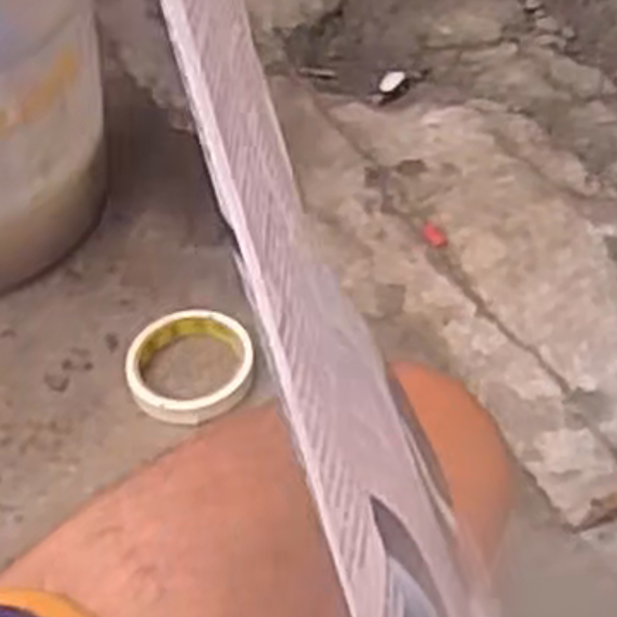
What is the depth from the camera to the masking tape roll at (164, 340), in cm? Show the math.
Opposite edges: (123, 367), (255, 367)
True size across the view ≈ 9.8 cm
Apparent size = 255 - 123 = 132 px
Focal length ≈ 1240 px
Distance from the camera = focal length * true size / apparent size = 1240 * 9.8 / 132 = 92.1 cm
